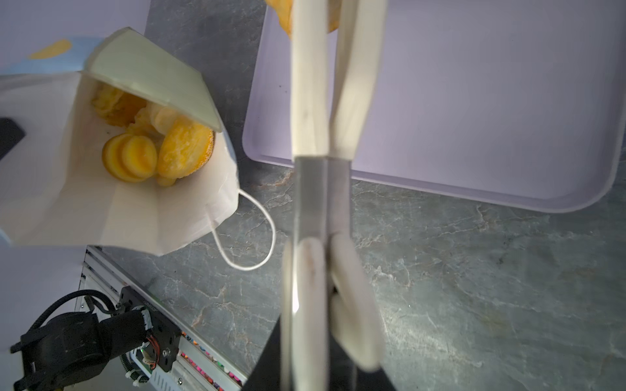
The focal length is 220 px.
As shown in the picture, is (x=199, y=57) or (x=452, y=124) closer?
(x=452, y=124)

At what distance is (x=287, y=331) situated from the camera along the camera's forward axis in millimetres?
59

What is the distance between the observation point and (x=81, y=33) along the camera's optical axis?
0.500 meters

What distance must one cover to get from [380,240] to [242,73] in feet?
1.079

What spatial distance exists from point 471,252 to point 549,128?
0.118 m

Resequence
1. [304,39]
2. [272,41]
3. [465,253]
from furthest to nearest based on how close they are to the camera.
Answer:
[272,41]
[465,253]
[304,39]

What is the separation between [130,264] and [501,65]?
69.5 cm

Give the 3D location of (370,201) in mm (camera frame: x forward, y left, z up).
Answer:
(253, -62, -14)

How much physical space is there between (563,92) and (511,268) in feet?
0.479

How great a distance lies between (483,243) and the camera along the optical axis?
20.3cm

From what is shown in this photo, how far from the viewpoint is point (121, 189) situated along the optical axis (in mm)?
301

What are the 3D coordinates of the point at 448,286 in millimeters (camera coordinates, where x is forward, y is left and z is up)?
(212, -127, -89)

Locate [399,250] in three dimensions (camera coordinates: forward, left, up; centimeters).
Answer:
(23.5, -8.9, -6.2)

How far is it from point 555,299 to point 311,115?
25.1 cm

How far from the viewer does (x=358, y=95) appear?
2.62 inches

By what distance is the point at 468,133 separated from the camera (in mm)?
212

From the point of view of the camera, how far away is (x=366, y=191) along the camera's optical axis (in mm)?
256

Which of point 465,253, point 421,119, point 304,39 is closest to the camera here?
point 304,39

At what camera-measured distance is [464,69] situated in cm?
21.8

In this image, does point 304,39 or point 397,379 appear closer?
point 304,39

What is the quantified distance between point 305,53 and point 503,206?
0.227m

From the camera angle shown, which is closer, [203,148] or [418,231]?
[418,231]

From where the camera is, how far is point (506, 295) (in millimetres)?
193
